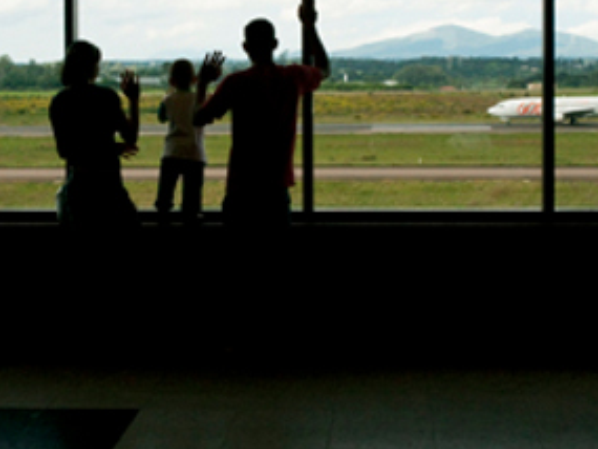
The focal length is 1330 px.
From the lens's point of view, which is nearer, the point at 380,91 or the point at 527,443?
the point at 527,443

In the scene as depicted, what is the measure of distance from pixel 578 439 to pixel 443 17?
7.30 feet

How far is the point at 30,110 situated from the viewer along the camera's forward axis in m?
6.27

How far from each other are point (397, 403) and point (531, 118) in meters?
1.82

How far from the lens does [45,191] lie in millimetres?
6710

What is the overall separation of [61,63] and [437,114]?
72.5 inches

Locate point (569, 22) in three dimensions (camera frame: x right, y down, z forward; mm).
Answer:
(1188, -890, 5853)

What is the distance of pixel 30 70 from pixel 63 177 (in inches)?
25.7

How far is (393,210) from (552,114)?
821mm

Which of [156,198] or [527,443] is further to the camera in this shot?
[156,198]

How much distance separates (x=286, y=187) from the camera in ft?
17.8

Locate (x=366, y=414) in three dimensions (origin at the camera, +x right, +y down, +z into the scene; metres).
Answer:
(0.24, 0.68, 4.85)

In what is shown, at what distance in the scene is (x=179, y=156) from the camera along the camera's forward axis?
5821 millimetres

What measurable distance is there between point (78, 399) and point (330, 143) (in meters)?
1.70

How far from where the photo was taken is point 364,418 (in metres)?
4.79

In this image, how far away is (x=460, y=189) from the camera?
95.0 ft

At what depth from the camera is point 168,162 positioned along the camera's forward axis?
19.1 feet

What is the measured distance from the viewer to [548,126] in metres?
5.87

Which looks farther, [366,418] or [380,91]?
[380,91]

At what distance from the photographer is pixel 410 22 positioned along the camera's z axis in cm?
598

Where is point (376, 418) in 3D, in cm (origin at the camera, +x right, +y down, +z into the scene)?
(28, 69, 479)
